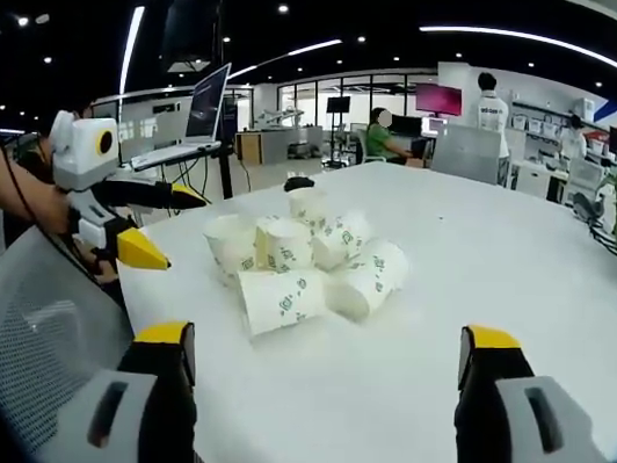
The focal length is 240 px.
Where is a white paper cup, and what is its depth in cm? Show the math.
Location: (290, 253)
Edge pixels: (267, 246), (311, 244)
Span in the image = √((311 − 267)² + (246 − 244)²) = 44 px
True span ≈ 5.3 cm
Distance = focal length × true span ÷ span in the image = 240 × 5.3 ÷ 44 = 28.9 cm
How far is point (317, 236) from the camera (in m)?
0.35
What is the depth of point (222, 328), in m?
0.23
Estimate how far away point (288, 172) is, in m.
4.37
